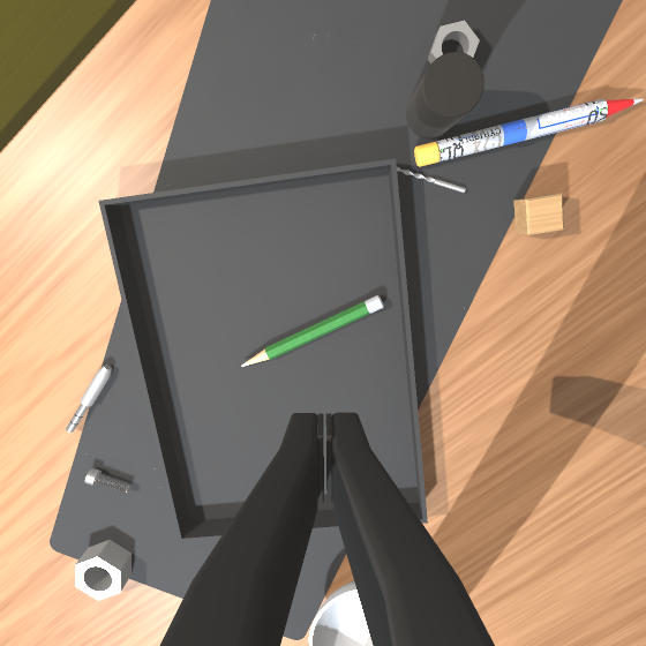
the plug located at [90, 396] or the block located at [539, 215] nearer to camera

block

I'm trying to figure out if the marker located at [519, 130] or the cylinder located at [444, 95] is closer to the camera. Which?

cylinder

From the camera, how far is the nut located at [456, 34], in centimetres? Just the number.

27.9

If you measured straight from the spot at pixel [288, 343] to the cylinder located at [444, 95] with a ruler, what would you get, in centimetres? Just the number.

18.5

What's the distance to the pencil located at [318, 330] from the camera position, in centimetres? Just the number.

32.4

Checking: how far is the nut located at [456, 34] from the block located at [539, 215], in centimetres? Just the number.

12.4

